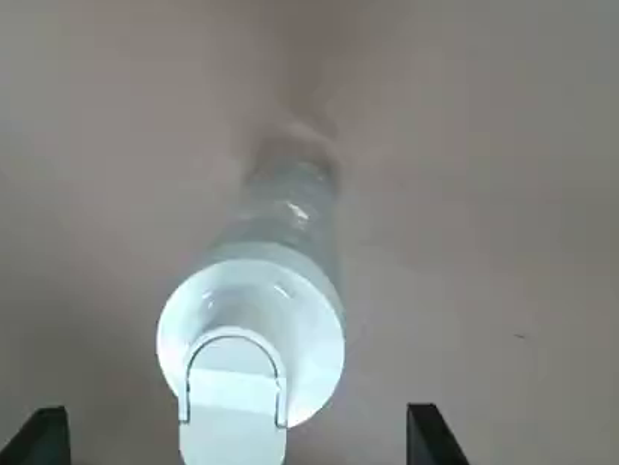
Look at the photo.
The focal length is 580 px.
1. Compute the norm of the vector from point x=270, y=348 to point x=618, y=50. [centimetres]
~33.2cm
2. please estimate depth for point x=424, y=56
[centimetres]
~37.3cm
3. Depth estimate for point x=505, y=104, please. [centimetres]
~38.0cm
